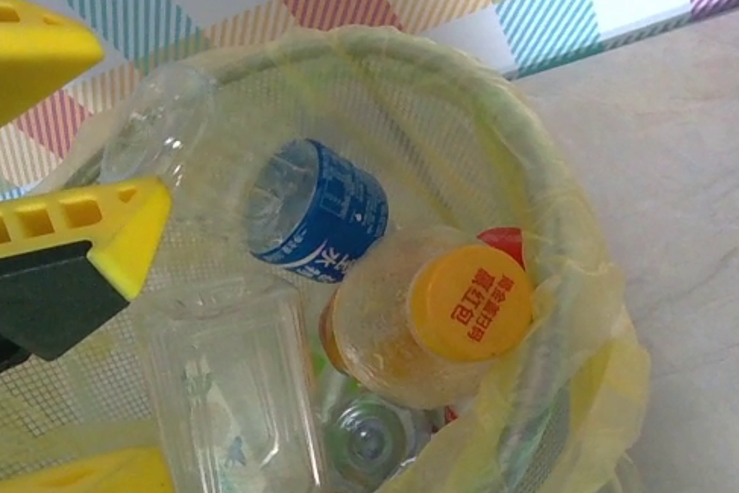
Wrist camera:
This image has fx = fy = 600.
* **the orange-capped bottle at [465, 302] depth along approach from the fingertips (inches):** 2.9
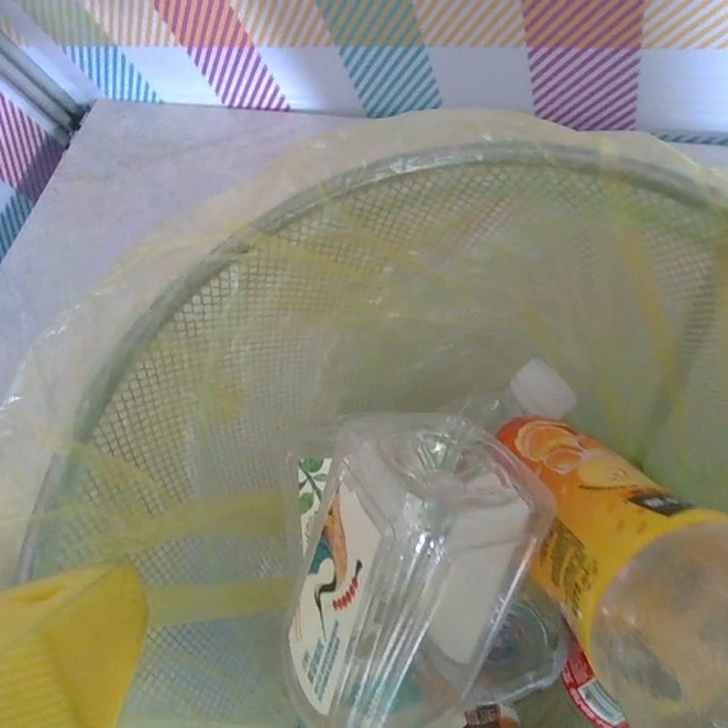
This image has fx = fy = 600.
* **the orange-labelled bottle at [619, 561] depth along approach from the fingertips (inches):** 2.3
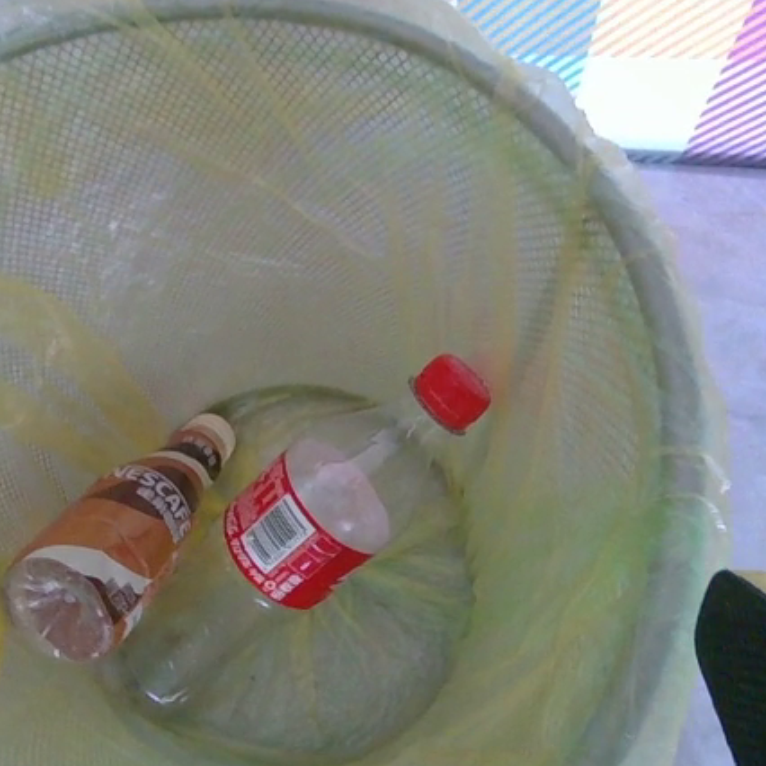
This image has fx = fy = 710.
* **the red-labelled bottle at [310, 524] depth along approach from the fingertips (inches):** 6.4
